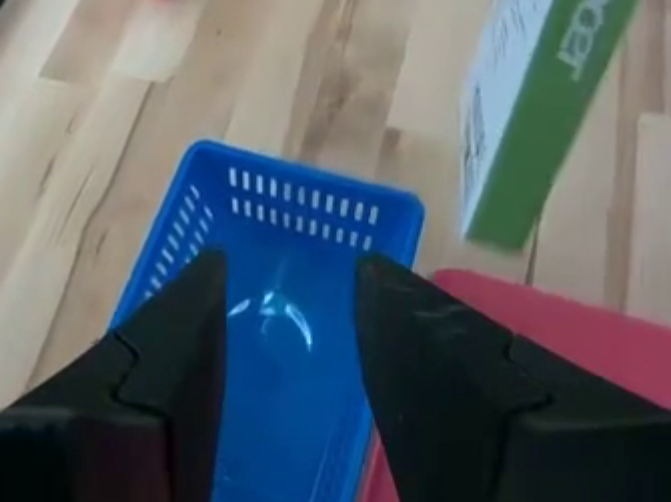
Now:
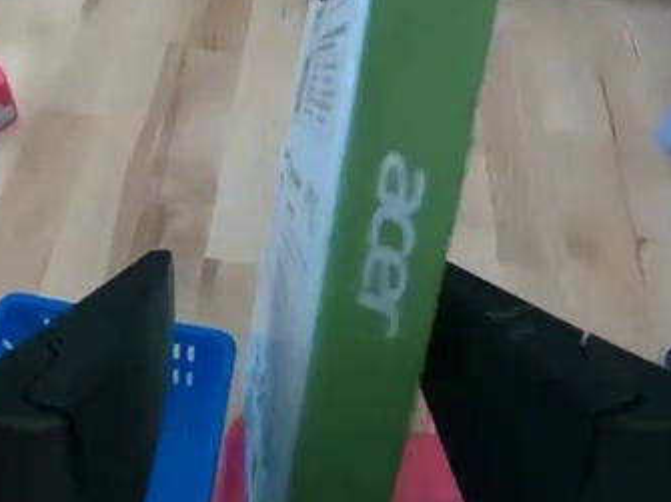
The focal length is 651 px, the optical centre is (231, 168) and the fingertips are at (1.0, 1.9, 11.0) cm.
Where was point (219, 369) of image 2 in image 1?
[405, 229]
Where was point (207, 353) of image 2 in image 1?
[391, 215]
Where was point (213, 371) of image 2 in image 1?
[396, 232]
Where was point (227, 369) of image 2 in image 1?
[412, 230]
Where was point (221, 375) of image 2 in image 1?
[405, 236]
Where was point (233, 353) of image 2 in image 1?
[421, 214]
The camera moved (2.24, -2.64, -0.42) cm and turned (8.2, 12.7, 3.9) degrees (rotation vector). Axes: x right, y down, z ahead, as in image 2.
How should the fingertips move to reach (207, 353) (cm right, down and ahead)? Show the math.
Same point in image 1: (391, 215)
Lens distortion: small
Corrected for the turn = (391, 215) rotated by (-8.2, -12.7, -3.9) degrees = (251, 302)
Parallax in y = 302 - 353 = -51 px
Pixels from centre = 302 - 168 = 134 px
Depth = (focal length * move down - pixels from centre * move ahead) / parallax = (651 * (-2.64) - 134 * (-0.42)) / (-51) = (-1718.64 - (-56.28)) / (-51) = -1662.36 / (-51) = 32.6 cm
Right of the camera = (x - centre x) * depth / focal length = (207 - 231) * 32.6 / 651 = -1.2 cm
Down from the camera = (y - centre y) * depth / focal length = (353 - 168) * 32.6 / 651 = 9.3 cm
From the fingertips = (right, down, depth) - fingertips = (-1.2, 9.3, 32.6) - (1.0, 1.9, 11.0) = (-2.2, 7.4, 21.6) cm
Between the fingers? no
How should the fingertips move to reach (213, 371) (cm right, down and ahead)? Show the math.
Same point in image 1: (396, 232)
Lens distortion: small
Corrected for the turn = (396, 232) rotated by (-8.2, -12.7, -3.9) degrees = (257, 318)
Parallax in y = 318 - 371 = -53 px
Pixels from centre = 318 - 168 = 150 px
Depth = (focal length * move down - pixels from centre * move ahead) / parallax = (651 * (-2.64) - 150 * (-0.42)) / (-53) = (-1718.64 - (-63)) / (-53) = -1655.64 / (-53) = 31.2 cm
Right of the camera = (x - centre x) * depth / focal length = (213 - 231) * 31.2 / 651 = -0.9 cm
Down from the camera = (y - centre y) * depth / focal length = (371 - 168) * 31.2 / 651 = 9.7 cm
From the fingertips = (right, down, depth) - fingertips = (-0.9, 9.7, 31.2) - (1.0, 1.9, 11.0) = (-1.9, 7.8, 20.2) cm
Between the fingers? no
